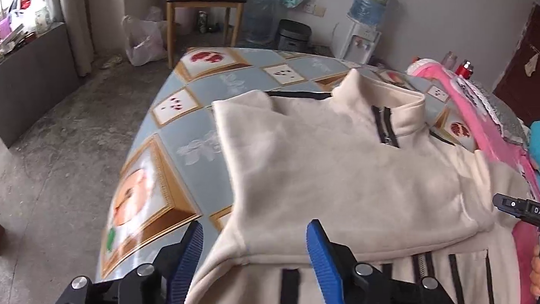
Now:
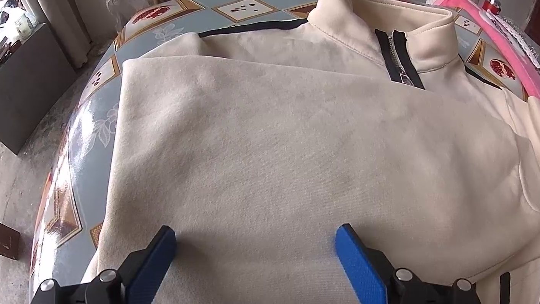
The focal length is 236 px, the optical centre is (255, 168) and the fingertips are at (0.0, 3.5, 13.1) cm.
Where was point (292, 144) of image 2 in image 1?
[334, 173]
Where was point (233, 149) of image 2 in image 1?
[306, 172]
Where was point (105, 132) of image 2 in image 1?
[207, 150]
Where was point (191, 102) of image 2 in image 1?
[276, 141]
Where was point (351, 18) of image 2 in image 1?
[360, 98]
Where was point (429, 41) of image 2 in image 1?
[405, 116]
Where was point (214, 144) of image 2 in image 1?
[295, 169]
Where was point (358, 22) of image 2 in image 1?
[364, 101]
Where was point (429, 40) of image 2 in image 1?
[406, 115]
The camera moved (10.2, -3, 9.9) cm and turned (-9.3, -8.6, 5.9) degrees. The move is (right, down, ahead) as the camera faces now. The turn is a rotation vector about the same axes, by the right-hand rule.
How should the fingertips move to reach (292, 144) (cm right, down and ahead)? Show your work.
Same point in image 1: (334, 173)
Lens distortion: small
Without the rotation = (334, 173) rotated by (9.3, 8.6, -5.9) degrees = (375, 123)
Disparity in x = 375 - 292 = 83 px
Pixels from centre = 375 - 255 = 120 px
Depth = (focal length · move right - pixels from centre · move ahead) / disparity = (236 · 10.2 - 120 · 9.9) / 83 = (2407.2 - 1188) / 83 = 1219.2 / 83 = 14.7 cm
Right of the camera = (x - centre x) · depth / focal length = (292 - 255) · 14.7 / 236 = 2.3 cm
Down from the camera = (y - centre y) · depth / focal length = (144 - 168) · 14.7 / 236 = -1.5 cm
Offset = (right, down, depth) - fingertips = (2.3, -1.5, 14.7) - (0.0, 3.5, 13.1) = (2.3, -5.0, 1.6) cm
Between the fingers? no
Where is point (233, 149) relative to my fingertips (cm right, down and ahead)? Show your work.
Same point in image 1: (306, 172)
Lens distortion: small
Without the rotation = (306, 172) rotated by (9.3, 8.6, -5.9) degrees = (344, 125)
Disparity in x = 344 - 233 = 111 px
Pixels from centre = 344 - 255 = 89 px
Depth = (focal length · move right - pixels from centre · move ahead) / disparity = (236 · 10.2 - 89 · 9.9) / 111 = (2407.2 - 881.1) / 111 = 1526.1 / 111 = 13.7 cm
Right of the camera = (x - centre x) · depth / focal length = (233 - 255) · 13.7 / 236 = -1.3 cm
Down from the camera = (y - centre y) · depth / focal length = (149 - 168) · 13.7 / 236 = -1.1 cm
Offset = (right, down, depth) - fingertips = (-1.3, -1.1, 13.7) - (0.0, 3.5, 13.1) = (-1.3, -4.6, 0.6) cm
Between the fingers? no
